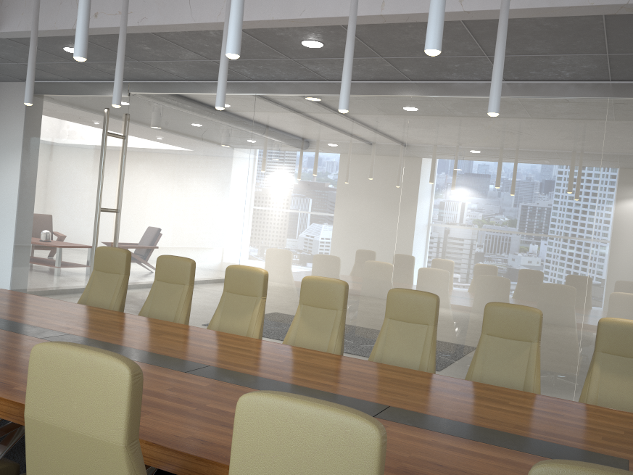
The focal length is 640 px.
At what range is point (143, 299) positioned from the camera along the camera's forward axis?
8629 millimetres

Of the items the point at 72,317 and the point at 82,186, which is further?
the point at 82,186

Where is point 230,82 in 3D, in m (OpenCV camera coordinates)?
(-1.06, -1.93, 8.06)

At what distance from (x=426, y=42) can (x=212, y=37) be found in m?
3.88

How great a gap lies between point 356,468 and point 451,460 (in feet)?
4.40

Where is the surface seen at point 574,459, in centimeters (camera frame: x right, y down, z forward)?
(121, 104, 297)

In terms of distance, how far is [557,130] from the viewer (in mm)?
6361

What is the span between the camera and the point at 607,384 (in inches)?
177

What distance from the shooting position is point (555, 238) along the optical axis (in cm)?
635

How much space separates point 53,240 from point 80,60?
6.41 metres

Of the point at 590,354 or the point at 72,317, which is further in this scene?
the point at 590,354

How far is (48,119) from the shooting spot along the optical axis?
31.1 feet

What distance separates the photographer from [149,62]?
747 centimetres

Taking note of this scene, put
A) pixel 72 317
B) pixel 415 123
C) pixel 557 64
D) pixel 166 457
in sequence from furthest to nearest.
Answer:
pixel 415 123, pixel 557 64, pixel 72 317, pixel 166 457

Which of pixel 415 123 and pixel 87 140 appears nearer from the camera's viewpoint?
pixel 415 123

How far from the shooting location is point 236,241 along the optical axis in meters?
8.01

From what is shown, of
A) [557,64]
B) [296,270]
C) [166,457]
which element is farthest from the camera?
[296,270]

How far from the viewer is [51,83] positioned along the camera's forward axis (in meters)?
9.42

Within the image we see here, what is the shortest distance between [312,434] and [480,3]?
12.5ft

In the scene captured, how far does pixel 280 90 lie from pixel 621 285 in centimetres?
435

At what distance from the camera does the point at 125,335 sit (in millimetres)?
4786

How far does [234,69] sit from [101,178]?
8.58ft

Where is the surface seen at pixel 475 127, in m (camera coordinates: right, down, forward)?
(1.67, -1.16, 6.73)
